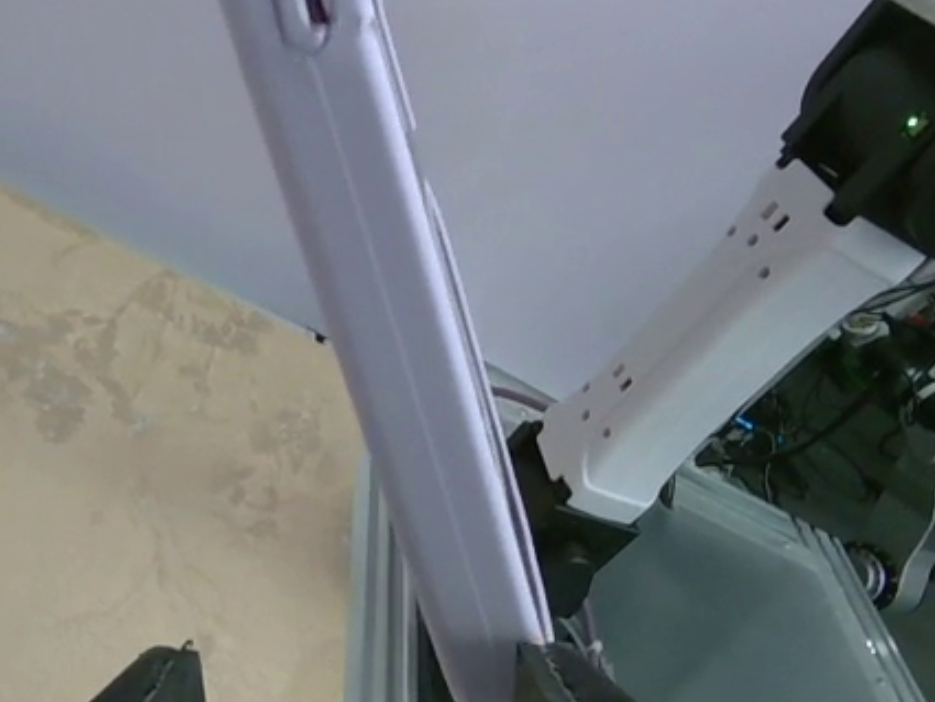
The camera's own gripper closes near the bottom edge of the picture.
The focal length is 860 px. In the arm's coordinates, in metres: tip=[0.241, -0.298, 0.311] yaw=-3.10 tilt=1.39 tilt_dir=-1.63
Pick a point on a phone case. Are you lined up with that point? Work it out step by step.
Phone case: pixel (377, 280)
Where the gripper would land if lowered straight down: (357, 696)
Offset right in the image ≈ -0.020 m, ignoring height (the point only appears right of the landing spot because of the viewpoint)
Offset up in the image ≈ 0.012 m
Image right, in the arm's axes = (cos(yaw), sin(yaw)) = (cos(-3.10), sin(-3.10)) = (-0.999, -0.042)
Image up, in the arm's axes = (-sin(yaw), cos(yaw)) = (0.042, -0.999)
Move = offset right × image right + offset up × image up = -0.020 × (-0.999, -0.042) + 0.012 × (0.042, -0.999) = (0.020, -0.011) m
Goal = tip + move = (0.241, -0.298) + (0.020, -0.011) = (0.261, -0.309) m
Length of the move = √(0.020² + (-0.011)²) = 0.023 m
Lined up (within 0.02 m)? 0.023 ≥ 0.02, so no
